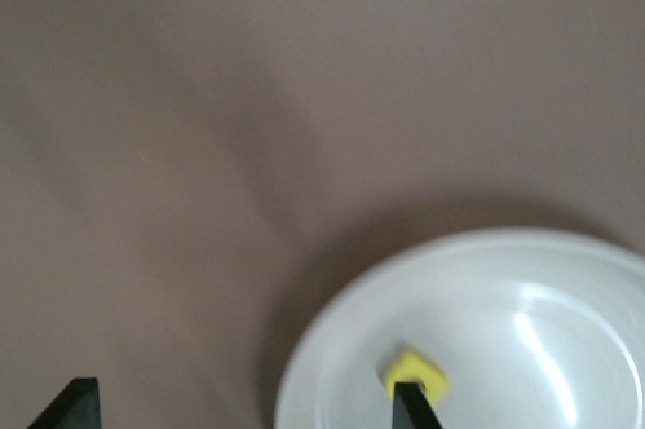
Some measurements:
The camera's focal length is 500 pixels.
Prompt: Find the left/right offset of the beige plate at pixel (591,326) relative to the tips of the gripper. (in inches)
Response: 5.7 inches right.

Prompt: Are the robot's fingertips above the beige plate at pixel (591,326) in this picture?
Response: No.

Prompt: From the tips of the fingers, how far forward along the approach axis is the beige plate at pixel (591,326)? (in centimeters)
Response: 5.2 centimeters.

